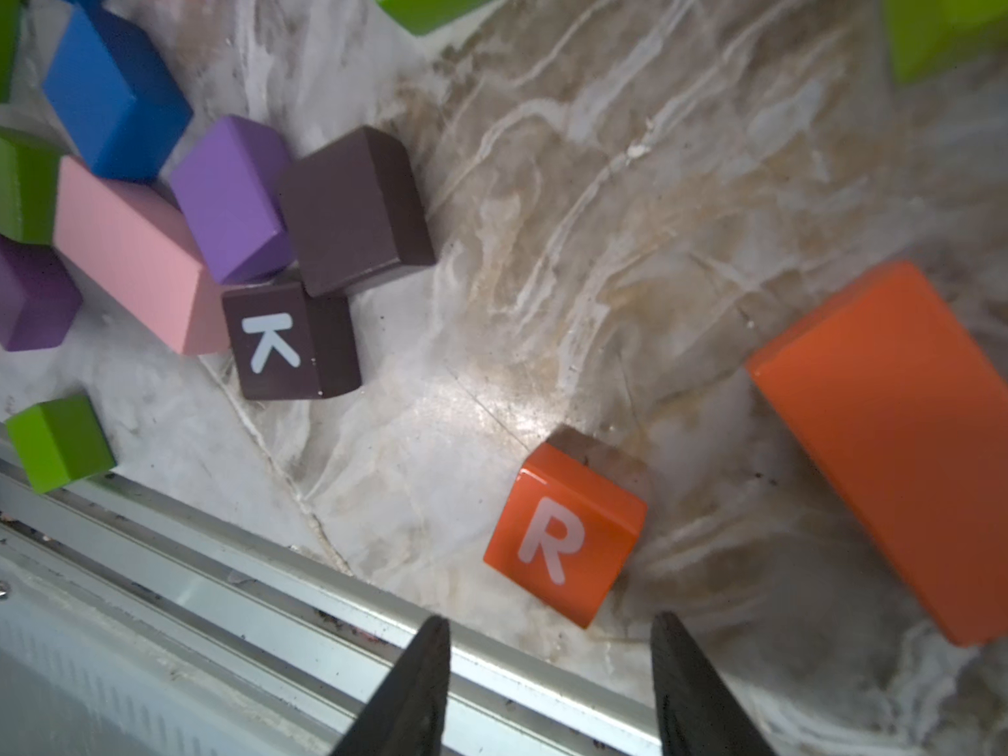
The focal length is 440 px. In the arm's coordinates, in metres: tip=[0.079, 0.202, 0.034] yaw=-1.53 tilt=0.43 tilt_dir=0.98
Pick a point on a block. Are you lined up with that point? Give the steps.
Block: pixel (954, 479)
Where the gripper would land: (569, 610)
Error right in the picture ~ 0.067 m
Error up in the picture ~ 0.040 m
Picture right, in the arm's axes = (cos(yaw), sin(yaw)) = (cos(-1.53), sin(-1.53)) = (0.041, -0.999)
Picture up, in the arm's axes = (-sin(yaw), cos(yaw)) = (0.999, 0.041)
Move = error right * picture right + error up * picture up = 0.067 * (0.041, -0.999) + 0.040 * (0.999, 0.041) = (0.043, -0.065) m
Goal = tip + move = (0.079, 0.202) + (0.043, -0.065) = (0.122, 0.137) m
Length of the move = sqrt(0.043**2 + (-0.065)**2) = 0.078 m
Lined up (within 0.02 m)? 0.078 >= 0.02, so no
